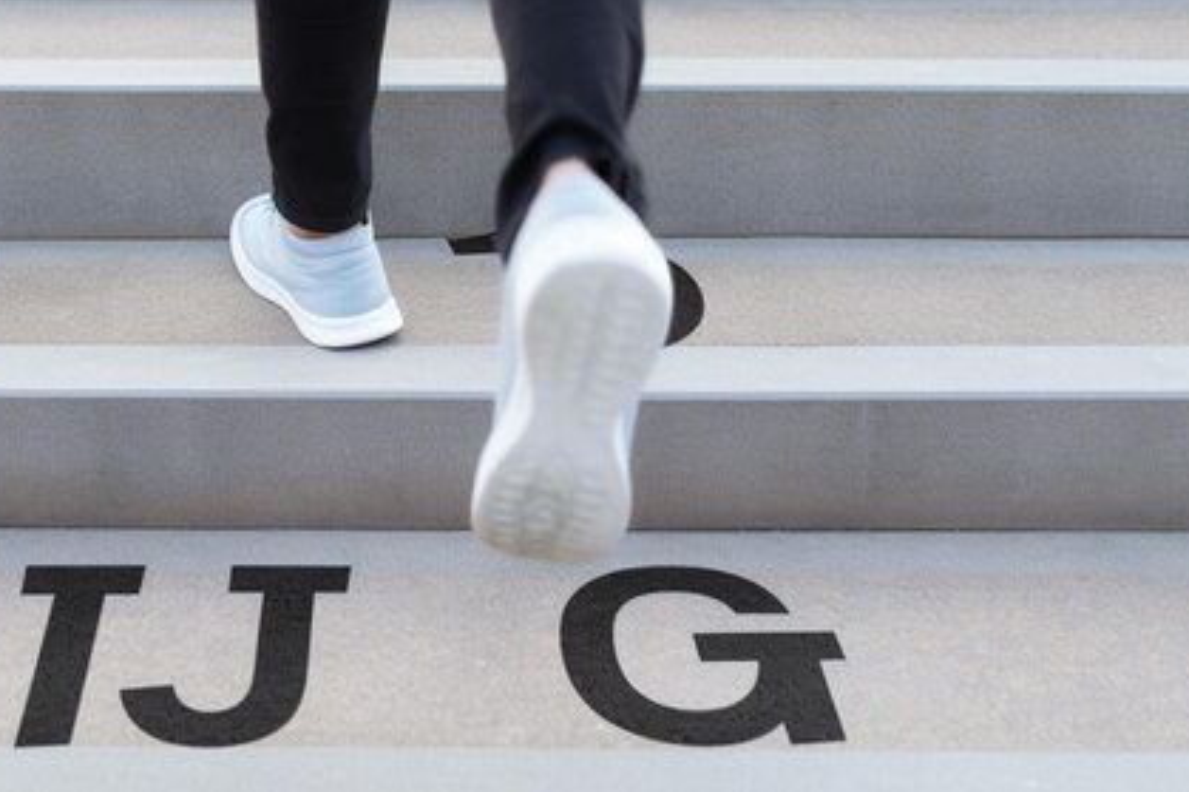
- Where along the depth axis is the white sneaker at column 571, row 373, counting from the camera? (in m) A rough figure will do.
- 1.82 m
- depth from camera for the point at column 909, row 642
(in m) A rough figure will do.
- 2.33 m
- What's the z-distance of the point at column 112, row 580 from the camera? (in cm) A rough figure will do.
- 241 cm
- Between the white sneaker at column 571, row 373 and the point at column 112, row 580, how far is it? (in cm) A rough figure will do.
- 74 cm
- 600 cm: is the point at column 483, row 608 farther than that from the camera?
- No
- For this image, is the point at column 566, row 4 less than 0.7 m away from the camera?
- No
